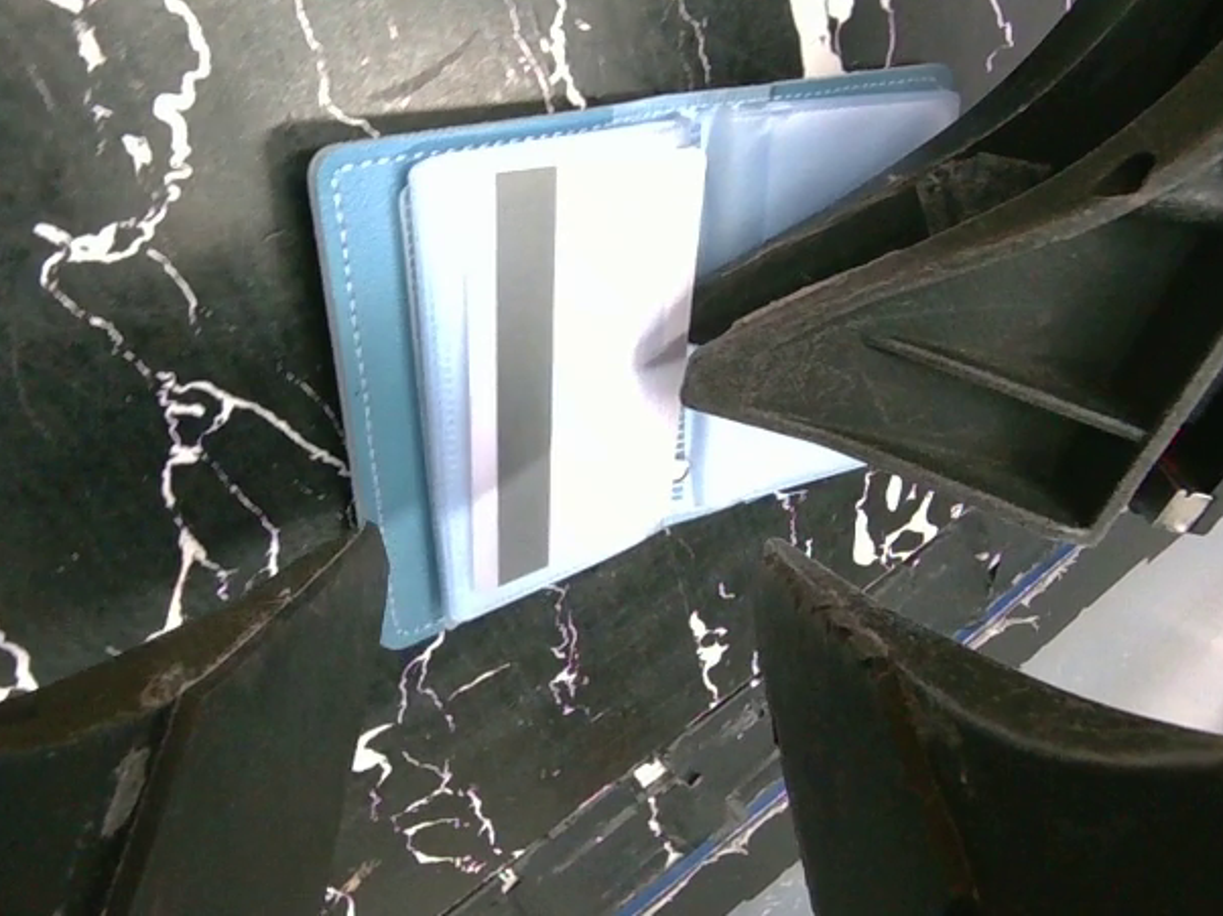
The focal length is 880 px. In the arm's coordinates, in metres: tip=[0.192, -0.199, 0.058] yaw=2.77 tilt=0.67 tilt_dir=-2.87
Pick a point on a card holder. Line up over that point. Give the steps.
Card holder: at (750, 139)
Spot straight below the gripper: (482, 468)
Error right in the image: about 0.064 m
Error up in the image: about 0.055 m
Image right, in the arm's axes = (cos(yaw), sin(yaw)) = (cos(2.77), sin(2.77)) = (-0.932, 0.363)
Image up, in the arm's axes = (-sin(yaw), cos(yaw)) = (-0.363, -0.932)
Move = error right * image right + error up * image up = 0.064 * (-0.932, 0.363) + 0.055 * (-0.363, -0.932) = (-0.080, -0.028) m
Goal = tip + move = (0.192, -0.199) + (-0.080, -0.028) = (0.112, -0.227) m
Length of the move = sqrt((-0.080)^2 + (-0.028)^2) = 0.085 m
Lined up before moving (within 0.02 m)? 0.085 >= 0.02, so no
